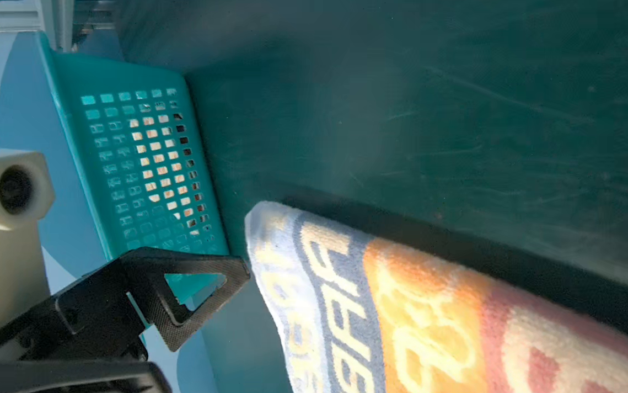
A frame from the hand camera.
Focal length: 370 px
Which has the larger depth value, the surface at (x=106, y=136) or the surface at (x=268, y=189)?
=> the surface at (x=106, y=136)
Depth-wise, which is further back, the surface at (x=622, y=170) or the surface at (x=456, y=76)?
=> the surface at (x=456, y=76)
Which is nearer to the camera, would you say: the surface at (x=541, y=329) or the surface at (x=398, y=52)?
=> the surface at (x=541, y=329)
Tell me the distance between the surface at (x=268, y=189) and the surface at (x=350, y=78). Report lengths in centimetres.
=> 12.7 cm
